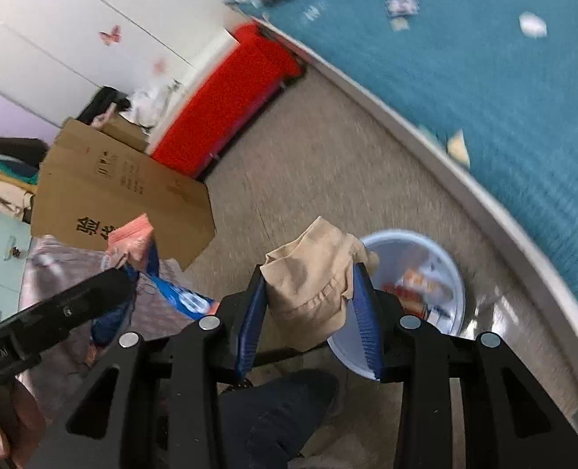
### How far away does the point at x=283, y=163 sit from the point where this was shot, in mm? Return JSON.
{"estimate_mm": 1050}

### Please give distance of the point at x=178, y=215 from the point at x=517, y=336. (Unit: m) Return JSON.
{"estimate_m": 1.217}

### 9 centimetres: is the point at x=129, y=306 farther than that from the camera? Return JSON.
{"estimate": true}

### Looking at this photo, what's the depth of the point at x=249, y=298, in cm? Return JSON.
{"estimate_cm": 9.6}

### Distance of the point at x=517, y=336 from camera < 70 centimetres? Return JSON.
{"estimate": true}

